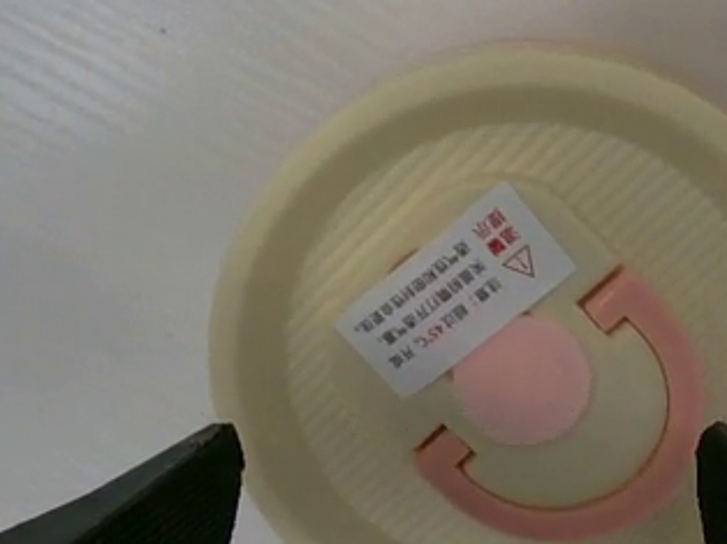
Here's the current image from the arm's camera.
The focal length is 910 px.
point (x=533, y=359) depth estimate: 16 cm
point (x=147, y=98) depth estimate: 22 cm
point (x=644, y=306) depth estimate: 15 cm
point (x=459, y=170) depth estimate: 16 cm
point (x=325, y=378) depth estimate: 17 cm
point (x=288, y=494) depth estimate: 18 cm
